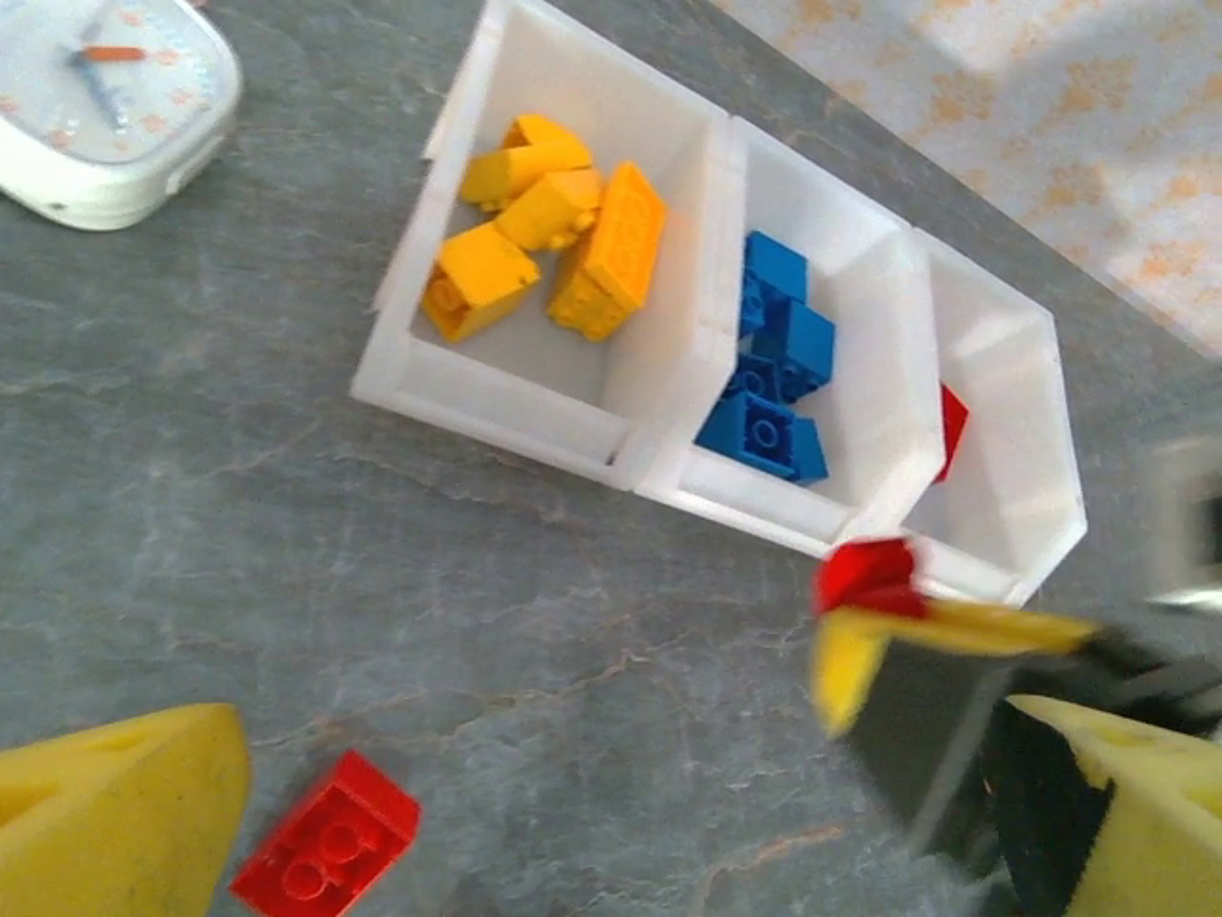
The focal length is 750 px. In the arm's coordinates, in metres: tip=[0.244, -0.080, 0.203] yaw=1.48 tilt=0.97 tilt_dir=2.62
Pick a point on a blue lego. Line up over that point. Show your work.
Blue lego: at (795, 339)
Spot straight below the gripper: (315, 758)
Gap right in the image: about 0.205 m
Gap up in the image: about 0.203 m
Image right, in the arm's axes = (cos(yaw), sin(yaw)) = (cos(1.48), sin(1.48)) = (0.091, 0.996)
Image up, in the arm's axes = (-sin(yaw), cos(yaw)) = (-0.996, 0.091)
Move = gap right * image right + gap up * image up = 0.205 * (0.091, 0.996) + 0.203 * (-0.996, 0.091) = (-0.184, 0.223) m
New position = tip + move = (0.244, -0.080) + (-0.184, 0.223) = (0.060, 0.143) m
Distance to move = sqrt((-0.184)^2 + 0.223^2) = 0.289 m
Already lined up (within 0.02 m)? 0.289 >= 0.02, so no
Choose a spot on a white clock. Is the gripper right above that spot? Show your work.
White clock: at (121, 90)
Spot straight below the gripper: (315, 758)
Gap right in the image: about -0.101 m
Gap up in the image: about 0.217 m
Image right, in the arm's axes = (cos(yaw), sin(yaw)) = (cos(1.48), sin(1.48)) = (0.091, 0.996)
Image up, in the arm's axes = (-sin(yaw), cos(yaw)) = (-0.996, 0.091)
Move = gap right * image right + gap up * image up = -0.101 * (0.091, 0.996) + 0.217 * (-0.996, 0.091) = (-0.225, -0.081) m
New position = tip + move = (0.244, -0.080) + (-0.225, -0.081) = (0.019, -0.161) m
Distance to move = sqrt((-0.225)^2 + (-0.081)^2) = 0.239 m
Lined up (within 0.02 m)? 0.239 >= 0.02, so no
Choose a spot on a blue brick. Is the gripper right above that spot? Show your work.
Blue brick: at (749, 428)
Spot straight below the gripper: (315, 758)
Gap right in the image: about 0.164 m
Gap up in the image: about 0.140 m
Image right, in the arm's axes = (cos(yaw), sin(yaw)) = (cos(1.48), sin(1.48)) = (0.091, 0.996)
Image up, in the arm's axes = (-sin(yaw), cos(yaw)) = (-0.996, 0.091)
Move = gap right * image right + gap up * image up = 0.164 * (0.091, 0.996) + 0.140 * (-0.996, 0.091) = (-0.125, 0.176) m
New position = tip + move = (0.244, -0.080) + (-0.125, 0.176) = (0.119, 0.096) m
Distance to move = sqrt((-0.125)^2 + 0.176^2) = 0.216 m
Lined up (within 0.02 m)? 0.216 >= 0.02, so no
